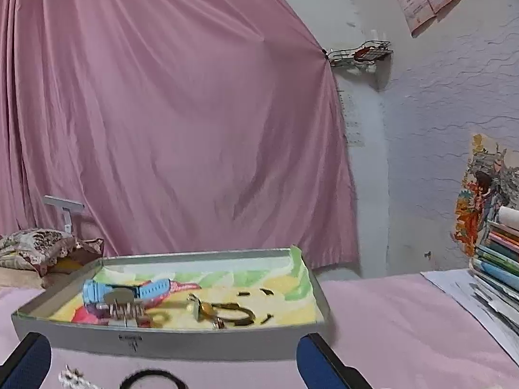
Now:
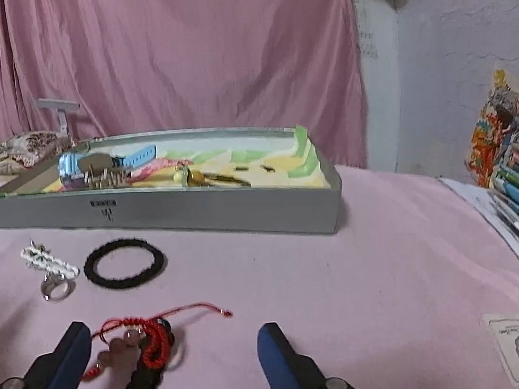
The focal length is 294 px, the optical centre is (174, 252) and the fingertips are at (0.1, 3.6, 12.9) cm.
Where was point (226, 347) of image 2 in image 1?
out of view
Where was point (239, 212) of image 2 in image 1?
[246, 346]
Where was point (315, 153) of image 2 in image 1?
[308, 276]
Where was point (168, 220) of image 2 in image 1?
[185, 352]
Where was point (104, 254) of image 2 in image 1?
[133, 382]
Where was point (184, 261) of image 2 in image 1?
out of view
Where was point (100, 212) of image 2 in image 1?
[127, 344]
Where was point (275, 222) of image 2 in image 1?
[275, 353]
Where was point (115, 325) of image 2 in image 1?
out of view
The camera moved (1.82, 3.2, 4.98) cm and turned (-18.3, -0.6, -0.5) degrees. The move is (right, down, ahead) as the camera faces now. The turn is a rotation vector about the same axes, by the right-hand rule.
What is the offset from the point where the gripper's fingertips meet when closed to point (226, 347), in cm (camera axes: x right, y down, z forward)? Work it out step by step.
In image 1: out of view, so can't triangulate
Estimated depth ≈ 13.1 cm
Right of the camera ≈ 2.4 cm
Down from the camera ≈ 4.5 cm
Offset = (right, down, depth) − fingertips = (2.4, 4.5, 13.1) − (0.1, 3.6, 12.9) = (2.3, 0.9, 0.2) cm
If I closed now, would that point be between the fingertips? maybe
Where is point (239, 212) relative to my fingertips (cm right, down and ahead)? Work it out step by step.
In image 1: (246, 346)
Lens distortion: too large to triangulate
Estimated depth ≈ 20.5 cm
Right of the camera ≈ 4.7 cm
Down from the camera ≈ -2.8 cm
Offset = (right, down, depth) − fingertips = (4.7, -2.8, 20.5) − (0.1, 3.6, 12.9) = (4.6, -6.4, 7.6) cm
If I closed now, would that point be between the fingertips? no
